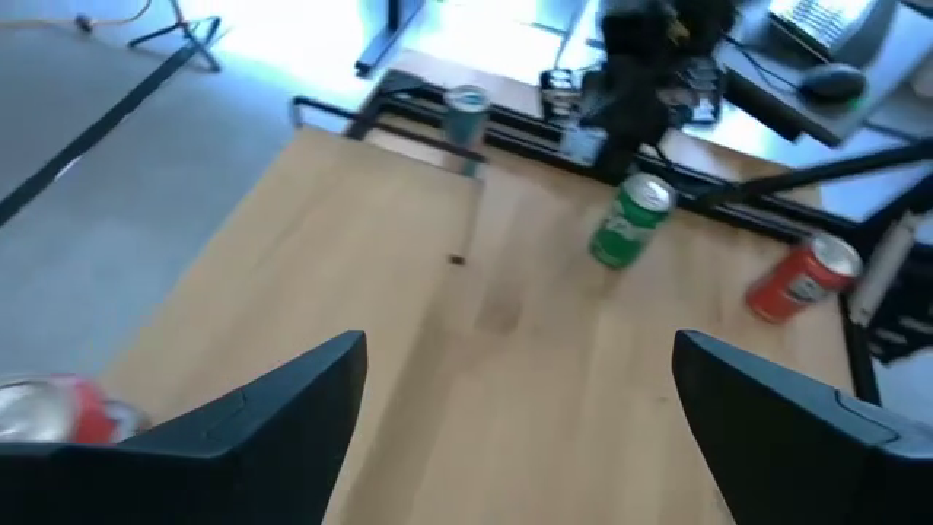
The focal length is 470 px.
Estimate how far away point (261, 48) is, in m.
2.096
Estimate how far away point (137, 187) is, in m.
1.603
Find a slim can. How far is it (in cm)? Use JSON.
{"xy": [468, 101], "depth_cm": 56.9}
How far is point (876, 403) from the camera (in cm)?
56.9
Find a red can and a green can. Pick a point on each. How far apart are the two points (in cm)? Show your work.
Red can: at (821, 267), depth ~ 52.3 cm
Green can: at (643, 204), depth ~ 52.9 cm
Gap across the image ~ 21.0 cm
Depth gap = 52.9 - 52.3 = 0.6 cm
Straight-line distance = sqrt(gap across the image**2 + depth gap**2) = sqrt(21.0**2 + 0.6**2) = 21.0 cm
